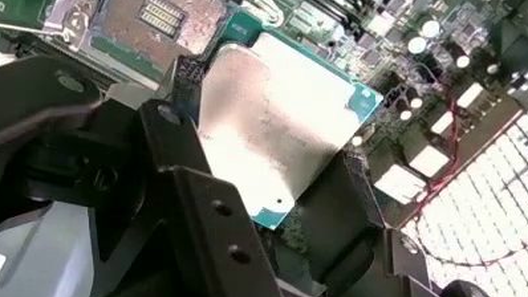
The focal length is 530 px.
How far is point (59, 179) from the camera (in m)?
0.105
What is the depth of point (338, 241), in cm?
14.1
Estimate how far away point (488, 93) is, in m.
0.260
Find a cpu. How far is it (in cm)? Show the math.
Pixel: (272, 129)
Edges: (209, 66), (326, 165)
Size in the image = sqrt((326 - 209)**2 + (165 - 66)**2) = 153 px
Real size ~ 4.4 cm
Distance from the camera = focal length * real size / size in the image = 530 * 4.4 / 153 = 15.2 cm
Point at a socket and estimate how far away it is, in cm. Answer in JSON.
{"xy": [154, 9], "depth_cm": 25.7}
